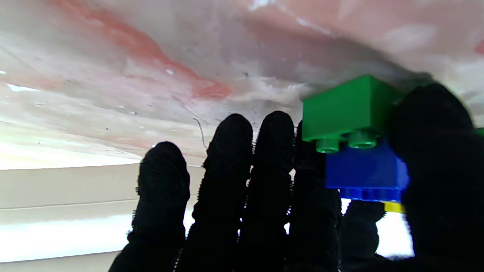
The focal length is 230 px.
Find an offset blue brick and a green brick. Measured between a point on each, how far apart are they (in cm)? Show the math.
Offset blue brick: pixel (367, 171), depth ≈ 9.0 cm
Green brick: pixel (346, 112), depth ≈ 8.3 cm
Offset across the image ≈ 2.5 cm
Depth offset = 9.0 - 8.3 = 0.7 cm
Distance = √(offset across the image² + depth offset²) = √(2.5² + 0.7²) = 2.6 cm
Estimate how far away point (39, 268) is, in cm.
32.7
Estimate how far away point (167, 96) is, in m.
0.116
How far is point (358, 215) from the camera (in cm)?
22.3
